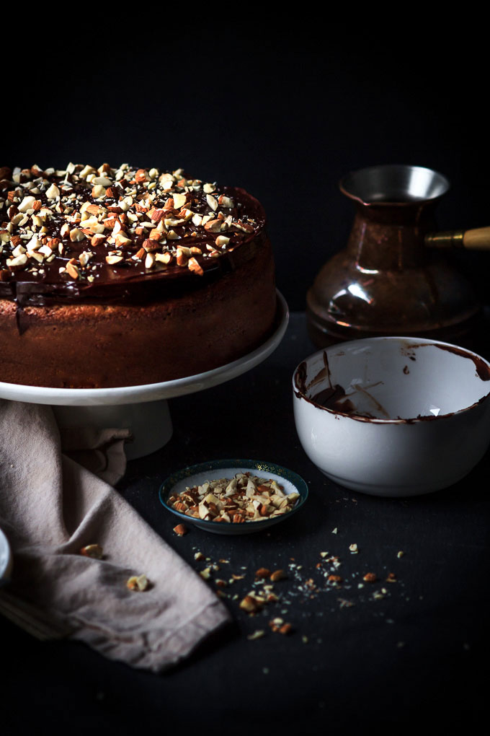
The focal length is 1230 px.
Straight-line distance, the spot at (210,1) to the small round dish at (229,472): 38.9 cm.
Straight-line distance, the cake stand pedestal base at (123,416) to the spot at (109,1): 34.3 cm.
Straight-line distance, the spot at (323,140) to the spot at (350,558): 41.3 cm.
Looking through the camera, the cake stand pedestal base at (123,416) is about 84.5 cm away.
